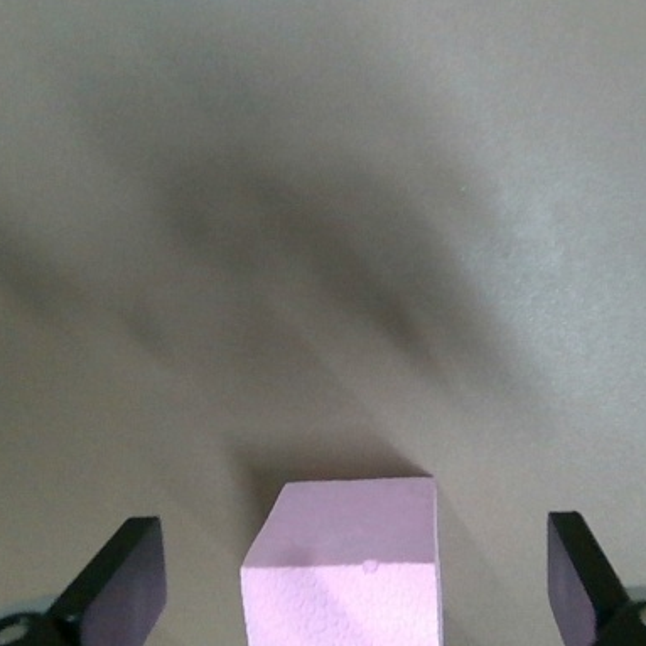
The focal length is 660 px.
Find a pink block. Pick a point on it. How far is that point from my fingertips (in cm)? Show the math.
Where the fingertips would meet: pixel (357, 521), depth ≈ 16.4 cm
Pink block: pixel (343, 587), depth ≈ 19.7 cm
Forward = object depth - fingertip depth = 19.7 - 16.4 = 3.3 cm
Right of the fingertips ≈ -0.7 cm
Down from the fingertips ≈ 3.2 cm
Straight-line distance = √(forward² + right² + down²) = √(3.3² + (-0.7)² + 3.2²) = 4.6 cm
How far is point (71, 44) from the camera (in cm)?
23.4
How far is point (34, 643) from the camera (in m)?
0.10
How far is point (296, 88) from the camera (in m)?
0.23
